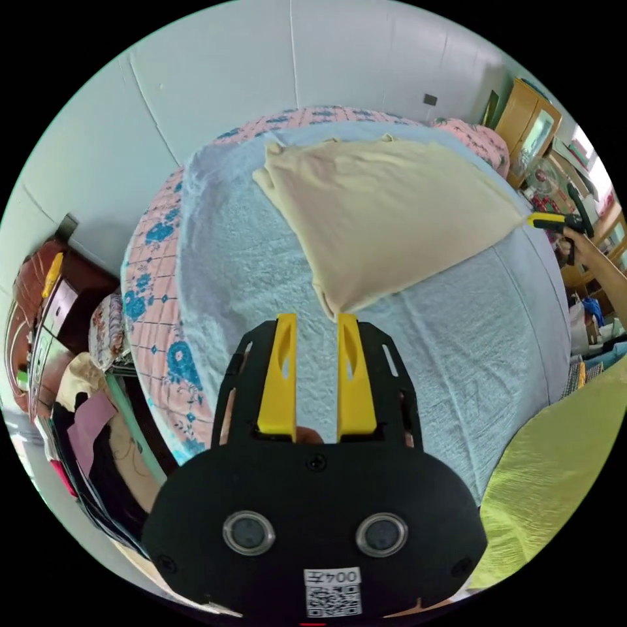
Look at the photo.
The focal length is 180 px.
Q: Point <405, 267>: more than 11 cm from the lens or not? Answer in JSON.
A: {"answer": true}
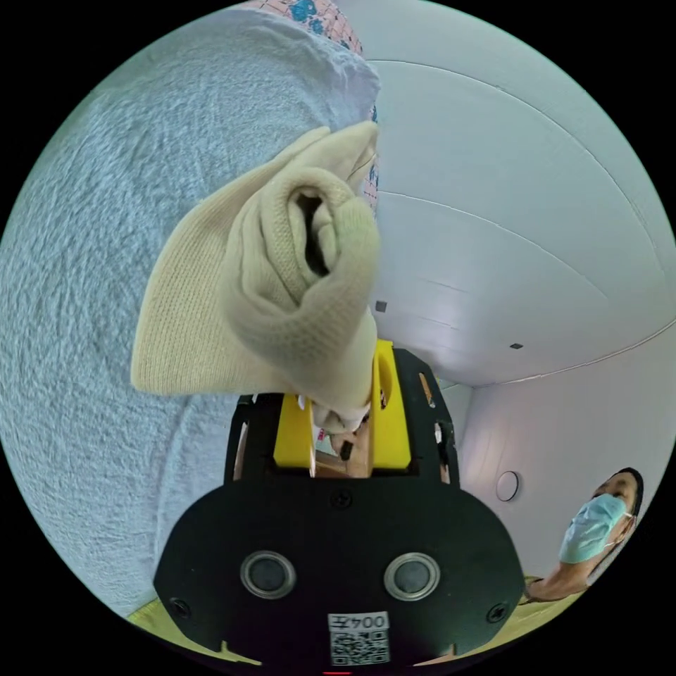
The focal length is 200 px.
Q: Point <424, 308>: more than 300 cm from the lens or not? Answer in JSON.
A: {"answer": false}
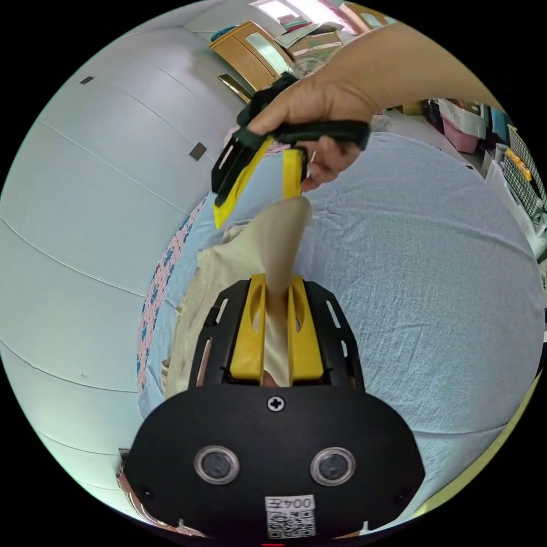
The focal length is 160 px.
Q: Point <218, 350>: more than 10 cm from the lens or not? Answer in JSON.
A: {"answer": false}
